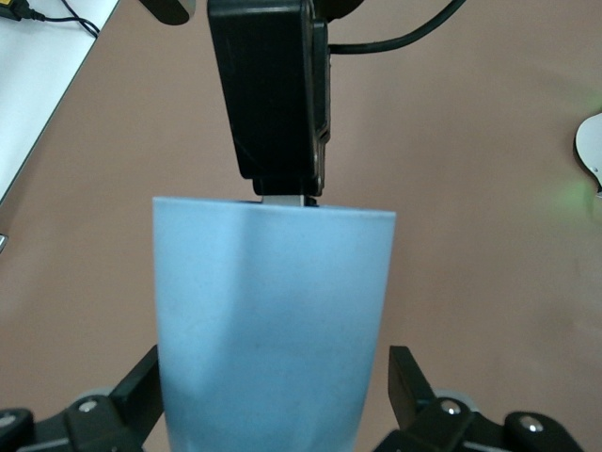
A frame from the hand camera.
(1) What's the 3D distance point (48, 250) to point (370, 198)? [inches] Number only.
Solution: 21.0
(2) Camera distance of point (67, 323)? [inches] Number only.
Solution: 21.6
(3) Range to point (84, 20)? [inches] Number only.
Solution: 27.2
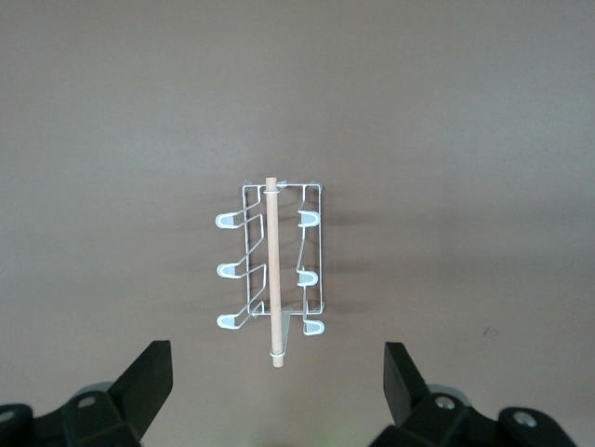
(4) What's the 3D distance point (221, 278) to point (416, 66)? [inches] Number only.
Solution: 19.2
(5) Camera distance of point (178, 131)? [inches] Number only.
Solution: 24.1
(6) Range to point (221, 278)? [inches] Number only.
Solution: 25.5
